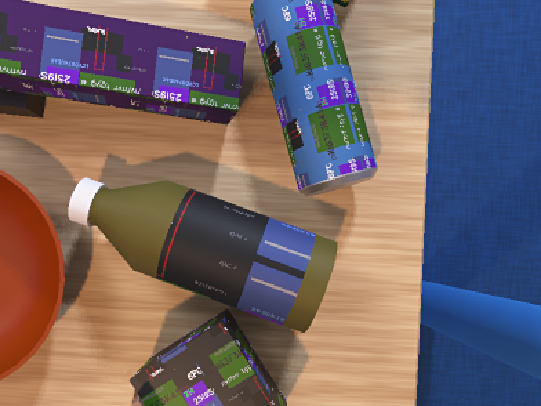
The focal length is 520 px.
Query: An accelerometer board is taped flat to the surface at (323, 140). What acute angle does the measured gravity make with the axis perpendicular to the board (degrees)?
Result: ~15 deg
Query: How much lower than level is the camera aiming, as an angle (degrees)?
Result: ~85 deg
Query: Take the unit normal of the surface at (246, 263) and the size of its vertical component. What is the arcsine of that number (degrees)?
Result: ~89 deg
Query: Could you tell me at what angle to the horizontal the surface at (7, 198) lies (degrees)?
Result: ~45 deg
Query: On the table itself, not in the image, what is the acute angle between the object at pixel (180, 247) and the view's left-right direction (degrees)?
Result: ~20 deg
